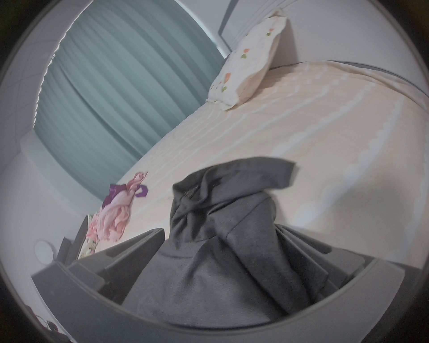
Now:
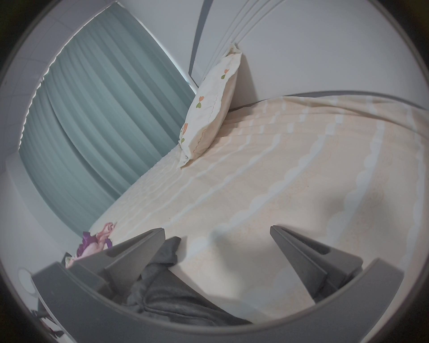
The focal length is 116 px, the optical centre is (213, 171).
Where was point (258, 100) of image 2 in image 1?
[299, 62]
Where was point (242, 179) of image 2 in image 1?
[303, 110]
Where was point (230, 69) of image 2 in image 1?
[275, 28]
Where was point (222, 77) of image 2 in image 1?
[268, 34]
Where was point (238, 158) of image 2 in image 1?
[292, 99]
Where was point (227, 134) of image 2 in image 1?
[270, 86]
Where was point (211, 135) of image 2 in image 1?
[256, 84]
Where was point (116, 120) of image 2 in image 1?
[138, 81]
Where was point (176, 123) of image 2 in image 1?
[201, 84]
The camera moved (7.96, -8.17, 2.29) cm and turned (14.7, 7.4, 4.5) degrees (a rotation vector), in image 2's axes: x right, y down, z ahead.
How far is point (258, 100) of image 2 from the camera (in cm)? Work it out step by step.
Same point in image 1: (299, 62)
Lens distortion: too large to triangulate
Depth by eye: about 38.2 cm
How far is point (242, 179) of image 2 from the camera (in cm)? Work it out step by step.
Same point in image 1: (303, 110)
Lens distortion: too large to triangulate
Depth by eye: about 16.9 cm
